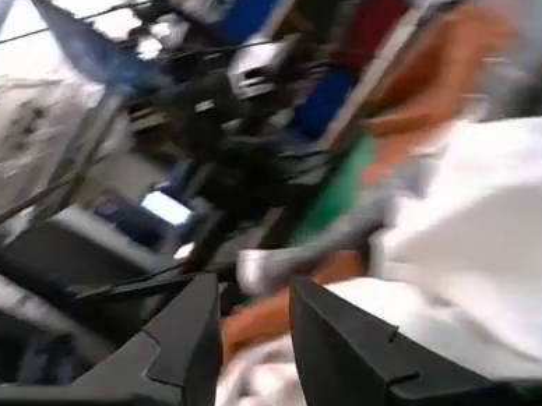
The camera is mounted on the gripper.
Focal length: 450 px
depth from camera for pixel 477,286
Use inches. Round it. 11
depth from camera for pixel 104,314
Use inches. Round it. 29
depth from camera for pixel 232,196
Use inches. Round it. 30
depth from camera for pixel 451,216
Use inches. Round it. 11
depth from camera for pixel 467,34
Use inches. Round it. 20
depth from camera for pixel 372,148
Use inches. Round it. 25
